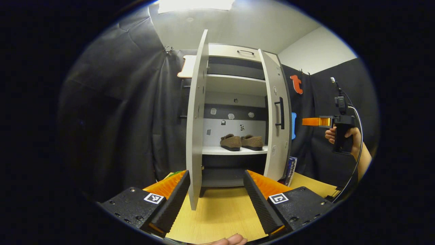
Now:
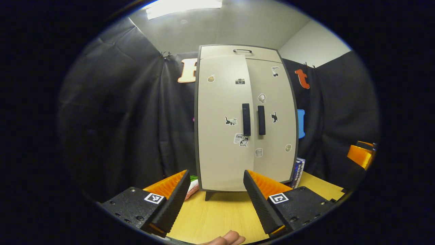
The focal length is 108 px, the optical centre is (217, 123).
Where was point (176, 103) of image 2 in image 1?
[172, 97]
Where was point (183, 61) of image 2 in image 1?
[184, 57]
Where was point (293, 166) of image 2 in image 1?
[286, 163]
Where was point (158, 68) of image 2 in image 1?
[160, 61]
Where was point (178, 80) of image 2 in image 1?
[178, 74]
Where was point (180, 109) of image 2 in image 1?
[177, 103]
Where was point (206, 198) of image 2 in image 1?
[200, 195]
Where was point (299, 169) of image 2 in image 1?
[292, 166]
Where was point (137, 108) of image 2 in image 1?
[134, 97]
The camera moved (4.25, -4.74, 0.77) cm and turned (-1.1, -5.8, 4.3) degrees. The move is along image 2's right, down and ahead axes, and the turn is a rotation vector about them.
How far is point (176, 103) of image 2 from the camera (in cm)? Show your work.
In image 1: (172, 97)
Lens distortion: too large to triangulate
Estimated depth ≈ 85.9 cm
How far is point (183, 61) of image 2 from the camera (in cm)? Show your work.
In image 1: (184, 57)
Lens distortion: too large to triangulate
Estimated depth ≈ 85.8 cm
